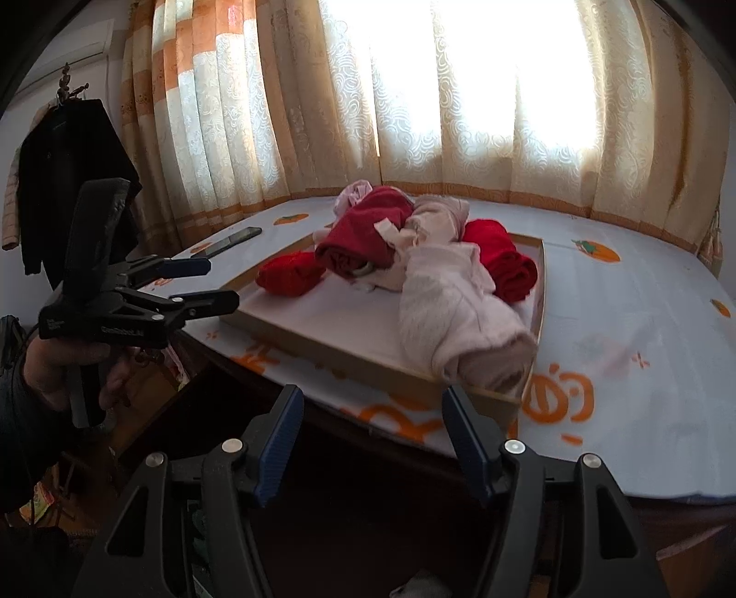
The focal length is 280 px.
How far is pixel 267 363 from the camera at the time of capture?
224 mm

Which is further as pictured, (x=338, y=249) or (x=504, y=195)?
(x=504, y=195)

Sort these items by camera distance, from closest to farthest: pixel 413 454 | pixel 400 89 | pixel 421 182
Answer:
1. pixel 413 454
2. pixel 400 89
3. pixel 421 182

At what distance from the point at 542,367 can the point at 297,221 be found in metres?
0.55

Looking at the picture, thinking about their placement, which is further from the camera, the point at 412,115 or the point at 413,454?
the point at 412,115

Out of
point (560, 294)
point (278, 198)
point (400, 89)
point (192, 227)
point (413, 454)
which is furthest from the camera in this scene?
point (192, 227)

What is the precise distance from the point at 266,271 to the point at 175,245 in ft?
5.00

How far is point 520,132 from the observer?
0.45 meters

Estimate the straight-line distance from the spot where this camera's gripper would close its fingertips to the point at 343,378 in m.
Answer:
0.07

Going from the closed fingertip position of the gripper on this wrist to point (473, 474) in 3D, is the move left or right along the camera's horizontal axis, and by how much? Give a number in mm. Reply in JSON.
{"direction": "right", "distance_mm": 31}

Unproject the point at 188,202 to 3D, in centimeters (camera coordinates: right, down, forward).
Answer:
(-90.2, -56.4, 110.9)

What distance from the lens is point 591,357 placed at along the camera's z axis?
0.19m

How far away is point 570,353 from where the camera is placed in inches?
7.70

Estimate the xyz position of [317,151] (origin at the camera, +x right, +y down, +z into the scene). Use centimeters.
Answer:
(-15.8, -48.4, 72.1)

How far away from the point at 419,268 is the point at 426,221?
0.11 meters

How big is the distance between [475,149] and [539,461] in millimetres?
652

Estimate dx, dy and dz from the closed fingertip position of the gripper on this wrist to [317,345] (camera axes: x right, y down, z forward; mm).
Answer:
(-40, -16, 71)

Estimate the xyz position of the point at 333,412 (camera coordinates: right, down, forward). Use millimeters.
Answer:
(-25, 65, 183)

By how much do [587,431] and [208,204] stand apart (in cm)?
136.1

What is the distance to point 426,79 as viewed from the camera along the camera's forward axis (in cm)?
45.7

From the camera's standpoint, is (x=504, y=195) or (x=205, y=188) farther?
(x=205, y=188)

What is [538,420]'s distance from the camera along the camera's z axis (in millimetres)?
155

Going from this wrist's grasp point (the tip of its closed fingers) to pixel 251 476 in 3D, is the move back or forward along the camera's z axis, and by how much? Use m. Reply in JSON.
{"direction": "back", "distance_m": 0.063}

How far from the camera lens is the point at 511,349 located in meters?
0.15

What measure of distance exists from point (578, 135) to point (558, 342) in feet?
1.68

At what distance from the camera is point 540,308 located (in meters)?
0.22

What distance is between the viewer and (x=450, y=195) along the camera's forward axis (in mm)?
636
